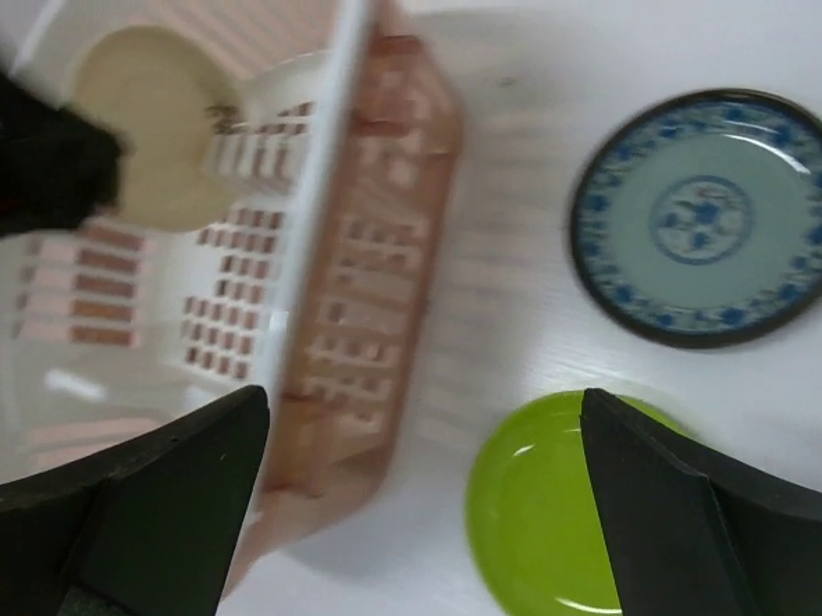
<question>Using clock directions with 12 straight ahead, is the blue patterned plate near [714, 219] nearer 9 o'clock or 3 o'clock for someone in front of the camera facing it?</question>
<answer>9 o'clock</answer>
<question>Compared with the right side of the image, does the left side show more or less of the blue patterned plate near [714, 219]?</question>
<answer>less</answer>
